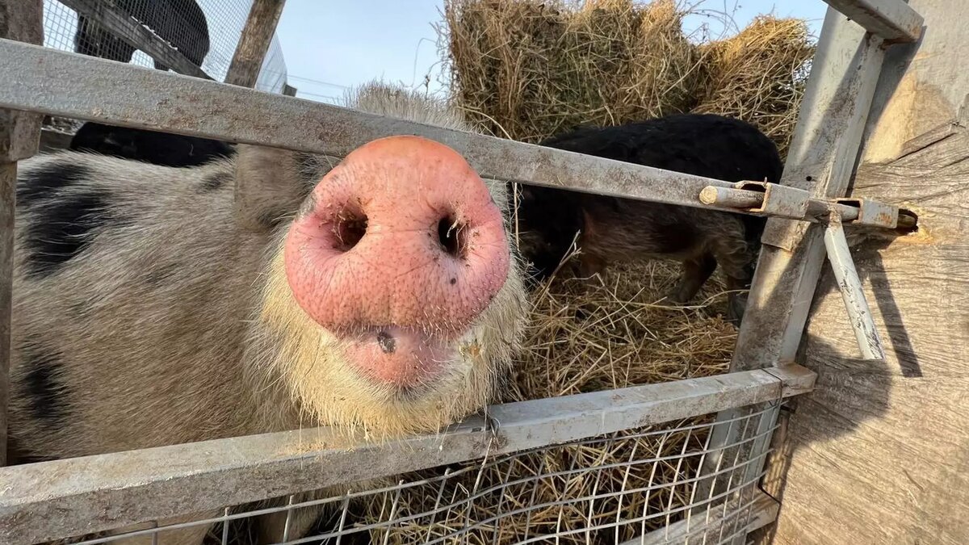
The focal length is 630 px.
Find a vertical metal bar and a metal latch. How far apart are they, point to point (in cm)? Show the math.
Vertical metal bar: pixel (852, 290), depth: about 61.6 cm
Metal latch: pixel (832, 236), depth: about 63.7 cm
Difference in the image plane: about 5.5 cm
Depth difference = 63.7 - 61.6 = 2.1 cm
Distance = sqrt(difference in the image plane^2 + depth difference^2) = sqrt(5.5^2 + 2.1^2) = 5.9 cm
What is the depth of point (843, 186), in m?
0.729
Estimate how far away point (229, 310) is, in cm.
71.3
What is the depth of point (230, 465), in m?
0.420
